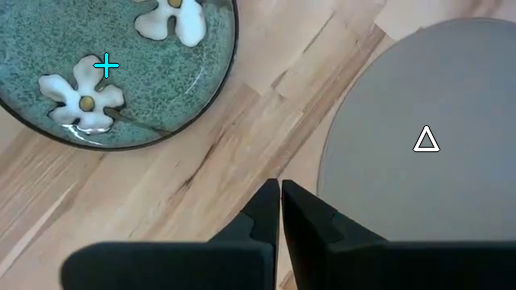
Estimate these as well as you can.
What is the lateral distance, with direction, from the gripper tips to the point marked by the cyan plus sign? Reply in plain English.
14.6 centimetres left or so.
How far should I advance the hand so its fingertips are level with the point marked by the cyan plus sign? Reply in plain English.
Roughly 14.1 centimetres ahead of the tips.
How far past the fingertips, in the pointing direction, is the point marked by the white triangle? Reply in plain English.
Roughly 17.8 centimetres ahead of the tips.
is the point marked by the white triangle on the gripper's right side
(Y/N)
Y
